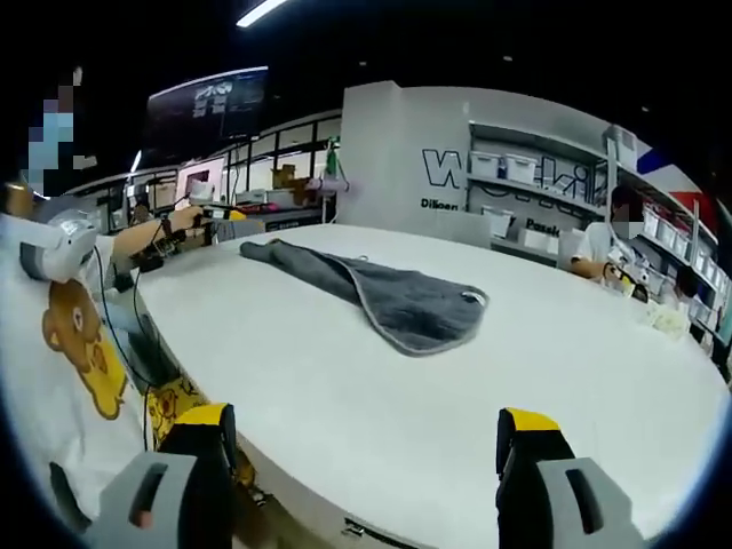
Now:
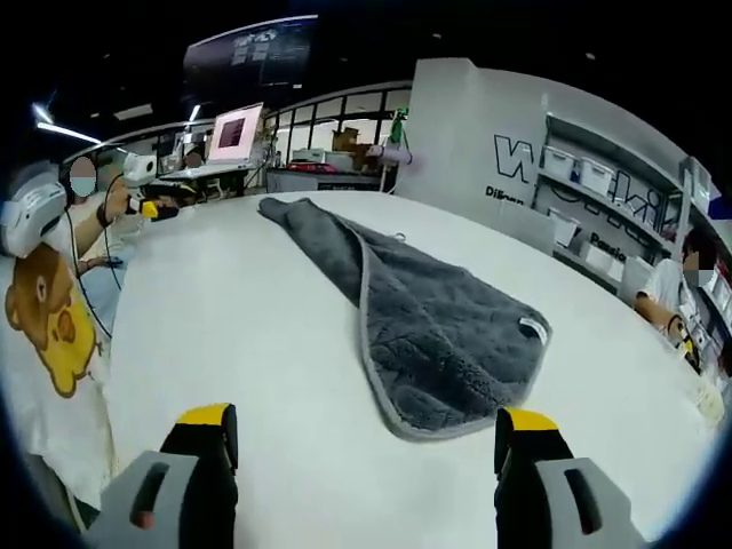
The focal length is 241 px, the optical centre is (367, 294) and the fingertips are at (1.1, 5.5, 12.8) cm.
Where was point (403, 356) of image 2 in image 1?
[398, 318]
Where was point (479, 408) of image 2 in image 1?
[449, 335]
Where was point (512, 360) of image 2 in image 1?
[463, 315]
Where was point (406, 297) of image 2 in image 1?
[387, 292]
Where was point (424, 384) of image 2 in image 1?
[414, 329]
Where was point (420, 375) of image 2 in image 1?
[410, 325]
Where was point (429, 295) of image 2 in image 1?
[399, 291]
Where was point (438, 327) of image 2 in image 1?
[412, 301]
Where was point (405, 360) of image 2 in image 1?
[400, 320]
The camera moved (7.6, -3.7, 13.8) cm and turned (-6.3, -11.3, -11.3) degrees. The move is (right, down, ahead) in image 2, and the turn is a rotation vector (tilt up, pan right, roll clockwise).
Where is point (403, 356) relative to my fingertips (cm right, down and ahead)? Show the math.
Match in image 1: (398, 318)
Lens distortion: small
With the camera's turn undone = (398, 318) rotated by (6.3, 11.3, 11.3) degrees = (445, 303)
Parallax in y = 303 - 356 = -53 px
Pixels from centre = 303 - 294 = 9 px
Depth = (focal length * move down - pixels from centre * move ahead) / parallax = (241 * (-3.7) - 9 * 13.8) / (-53) = (-891.7 - 124.2) / (-53) = -1015.9 / (-53) = 19.2 cm
Right of the camera ≈ 2.9 cm
Down from the camera ≈ 5.1 cm
From the fingertips = (right, down, depth) - fingertips = (2.9, 5.1, 19.2) - (1.1, 5.5, 12.8) = (1.8, -0.4, 6.4) cm
Between the fingers? no
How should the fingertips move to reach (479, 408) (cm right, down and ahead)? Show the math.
Match in image 1: (449, 335)
Lens distortion: too large to triangulate
Depth ≈ 15.6 cm
Right of the camera ≈ 8.6 cm
Down from the camera ≈ 8.9 cm
From the fingertips = (right, down, depth) - fingertips = (8.6, 8.9, 15.6) - (1.1, 5.5, 12.8) = (7.5, 3.4, 2.8) cm
Between the fingers? no
